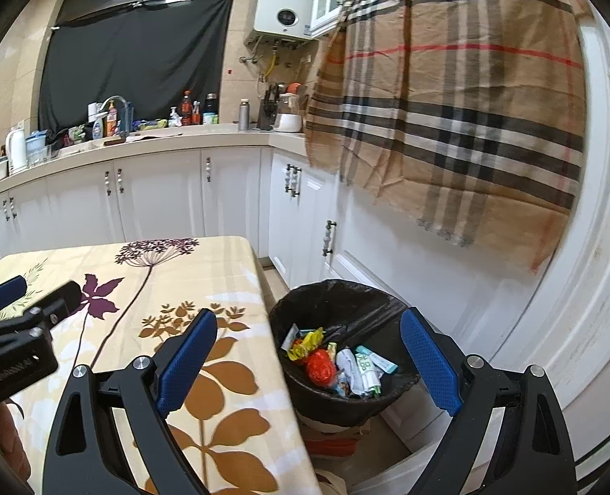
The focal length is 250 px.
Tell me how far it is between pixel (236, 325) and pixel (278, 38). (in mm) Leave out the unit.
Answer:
1632
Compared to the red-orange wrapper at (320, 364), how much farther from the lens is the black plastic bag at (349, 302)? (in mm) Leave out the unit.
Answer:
113
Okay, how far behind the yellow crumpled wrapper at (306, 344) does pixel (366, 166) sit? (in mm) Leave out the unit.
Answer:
72
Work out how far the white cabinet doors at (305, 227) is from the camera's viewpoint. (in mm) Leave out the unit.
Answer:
927
